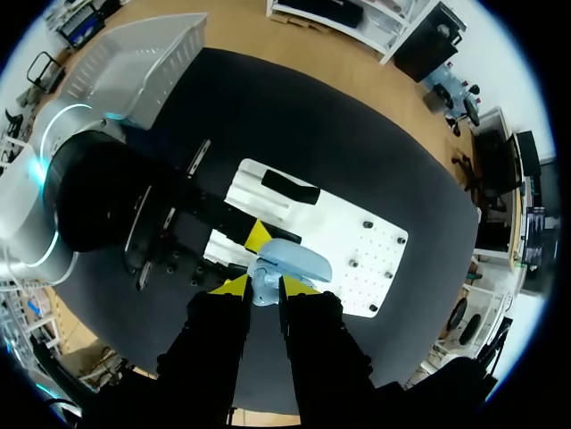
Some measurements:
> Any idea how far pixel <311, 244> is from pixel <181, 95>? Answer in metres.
0.31
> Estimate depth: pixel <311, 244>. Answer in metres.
0.25
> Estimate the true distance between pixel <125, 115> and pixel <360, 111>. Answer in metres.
0.36
